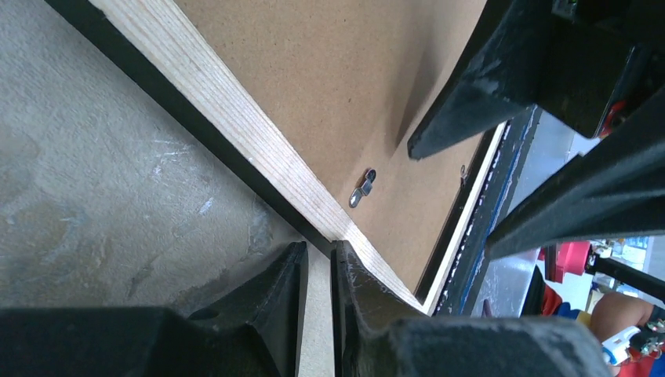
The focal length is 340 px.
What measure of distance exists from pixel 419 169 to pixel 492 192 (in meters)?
0.224

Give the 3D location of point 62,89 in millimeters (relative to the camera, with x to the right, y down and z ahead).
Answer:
(-67, -25, 81)

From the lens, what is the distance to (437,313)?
33.4cm

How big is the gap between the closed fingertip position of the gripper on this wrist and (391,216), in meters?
0.068

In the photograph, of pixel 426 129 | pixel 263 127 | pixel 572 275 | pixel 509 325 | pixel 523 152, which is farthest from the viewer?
pixel 572 275

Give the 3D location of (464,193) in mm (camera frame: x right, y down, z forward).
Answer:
(110, 1, 290)

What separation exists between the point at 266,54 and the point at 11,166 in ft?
0.247

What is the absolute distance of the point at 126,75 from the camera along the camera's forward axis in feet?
0.298

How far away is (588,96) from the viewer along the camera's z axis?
0.502 feet

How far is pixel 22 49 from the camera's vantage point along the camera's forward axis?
0.075 m

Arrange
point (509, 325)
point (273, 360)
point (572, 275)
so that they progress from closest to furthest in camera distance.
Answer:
point (509, 325) → point (273, 360) → point (572, 275)

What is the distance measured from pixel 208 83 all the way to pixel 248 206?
0.052 meters

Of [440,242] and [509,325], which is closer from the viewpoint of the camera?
[509,325]

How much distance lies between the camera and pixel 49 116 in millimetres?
80

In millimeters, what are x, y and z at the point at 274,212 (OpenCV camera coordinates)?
(-26, 9, 142)

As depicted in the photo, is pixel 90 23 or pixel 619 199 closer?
pixel 90 23

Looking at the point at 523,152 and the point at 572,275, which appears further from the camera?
the point at 572,275

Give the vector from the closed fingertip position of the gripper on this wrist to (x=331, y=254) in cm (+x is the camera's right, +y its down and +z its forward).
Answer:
(0.5, 0.2, 0.1)

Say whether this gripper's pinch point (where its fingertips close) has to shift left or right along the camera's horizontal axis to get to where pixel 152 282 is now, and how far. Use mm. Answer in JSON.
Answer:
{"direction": "left", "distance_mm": 52}

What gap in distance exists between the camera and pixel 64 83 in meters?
0.081

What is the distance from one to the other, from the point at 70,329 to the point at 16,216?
0.230 ft

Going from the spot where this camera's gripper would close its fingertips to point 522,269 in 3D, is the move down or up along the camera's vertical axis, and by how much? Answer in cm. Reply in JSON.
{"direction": "down", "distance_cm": 13.3}

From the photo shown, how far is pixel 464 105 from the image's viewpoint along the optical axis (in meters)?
0.166

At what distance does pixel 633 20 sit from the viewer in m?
0.125

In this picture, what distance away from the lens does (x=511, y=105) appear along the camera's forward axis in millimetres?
177

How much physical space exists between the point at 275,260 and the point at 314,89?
0.068m

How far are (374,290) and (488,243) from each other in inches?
2.59
